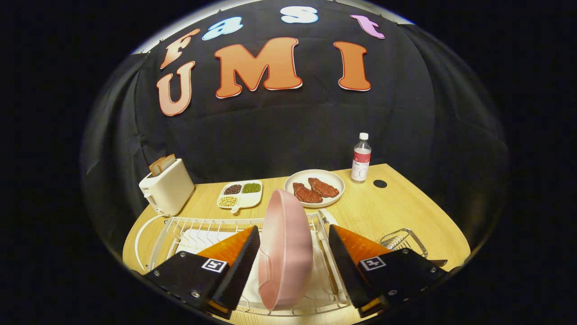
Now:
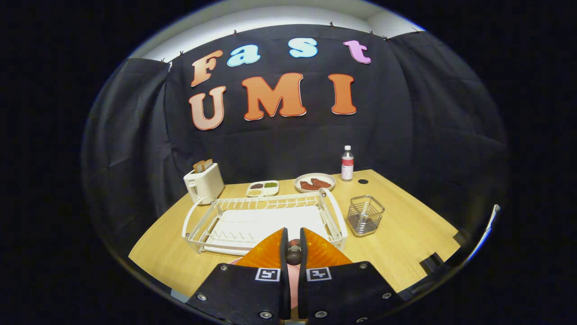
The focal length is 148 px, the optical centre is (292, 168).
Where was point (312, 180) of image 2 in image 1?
[310, 182]
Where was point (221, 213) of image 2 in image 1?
[181, 234]
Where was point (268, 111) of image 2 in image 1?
[248, 84]
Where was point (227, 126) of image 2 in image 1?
[197, 108]
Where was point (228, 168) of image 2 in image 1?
[201, 161]
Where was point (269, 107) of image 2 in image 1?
[249, 79]
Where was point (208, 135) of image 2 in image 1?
[177, 121]
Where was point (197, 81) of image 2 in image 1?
[166, 62]
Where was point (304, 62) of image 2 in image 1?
[300, 27]
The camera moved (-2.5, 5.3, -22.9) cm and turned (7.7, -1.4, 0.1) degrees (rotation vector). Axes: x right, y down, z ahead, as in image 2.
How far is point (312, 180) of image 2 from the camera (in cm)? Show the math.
In image 1: (310, 182)
Lens distortion: small
Without the rotation = (310, 182) rotated by (-7.7, 1.4, -0.1) degrees = (314, 202)
Disparity in y = 202 - 180 = 22 px
Pixels from centre = 202 - 168 = 34 px
Depth = (focal length * move down - pixels from centre * move ahead) / disparity = (148 * 5.3 - 34 * (-22.9)) / 22 = (784.4 - (-778.6)) / 22 = 1563 / 22 = 71.0 cm
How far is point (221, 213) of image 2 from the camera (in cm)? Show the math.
In image 1: (181, 234)
Lens distortion: too large to triangulate
Depth by eye: about 49.4 cm
